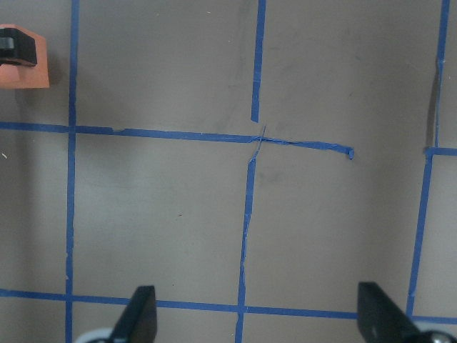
shift to point the jaws at the orange block @ <15, 76>: Left 25 centimeters and up 14 centimeters.
fingertip advance needed to reach the orange block @ <15, 76>: 22 centimeters.
